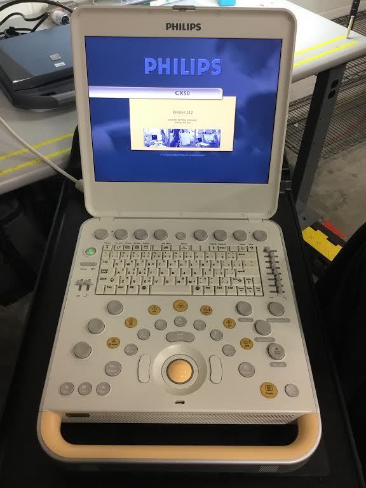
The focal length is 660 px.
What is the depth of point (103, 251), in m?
1.032
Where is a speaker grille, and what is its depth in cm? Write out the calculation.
Pixel: (183, 417)
Edge pixels: (65, 417), (293, 419)
Span in the image = √((293 - 65)² + (419 - 417)²) = 228 px
Actual span ≈ 30.5 cm
Depth = focal length · actual span / span in the image = 660 · 30.5 / 228 = 88.3 cm
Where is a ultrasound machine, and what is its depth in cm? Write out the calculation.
Pixel: (180, 241)
Edge pixels: (180, 464), (183, 9)
Span in the image = √((183 - 180)² + (464 - 9)²) = 455 px
Actual span ≈ 67.5 cm
Depth = focal length · actual span / span in the image = 660 · 67.5 / 455 = 97.9 cm
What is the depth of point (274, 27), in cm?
96.7
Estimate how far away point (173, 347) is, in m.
0.927
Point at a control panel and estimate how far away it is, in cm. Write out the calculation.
Pixel: (179, 326)
Edge pixels: (59, 325), (301, 330)
Span in the image = √((301 - 59)² + (330 - 325)²) = 242 px
Actual span ≈ 34.5 cm
Depth = focal length · actual span / span in the image = 660 · 34.5 / 242 = 94.1 cm
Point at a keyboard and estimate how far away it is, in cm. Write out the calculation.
Pixel: (179, 270)
Edge pixels: (99, 270), (259, 270)
Span in the image = 259 - 99 = 160 px
Actual span ≈ 24.5 cm
Depth = focal length · actual span / span in the image = 660 · 24.5 / 160 = 101.1 cm
